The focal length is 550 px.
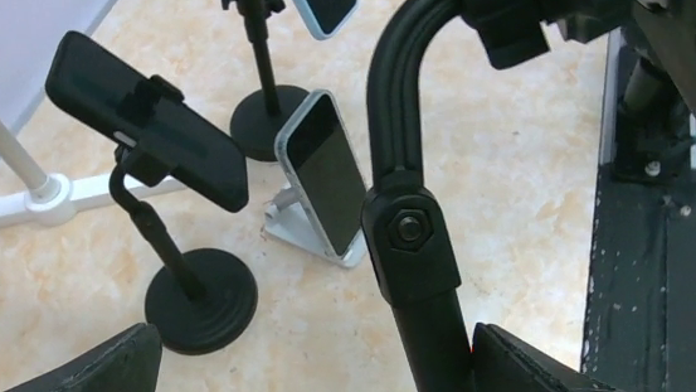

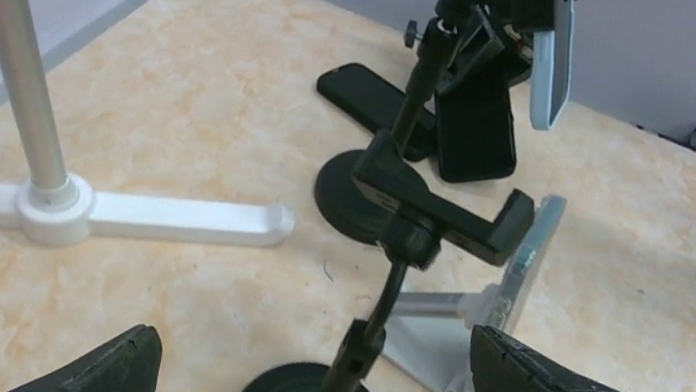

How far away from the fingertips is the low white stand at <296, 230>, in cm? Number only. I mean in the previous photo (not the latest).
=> 41
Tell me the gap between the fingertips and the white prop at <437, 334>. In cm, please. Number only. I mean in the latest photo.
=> 30
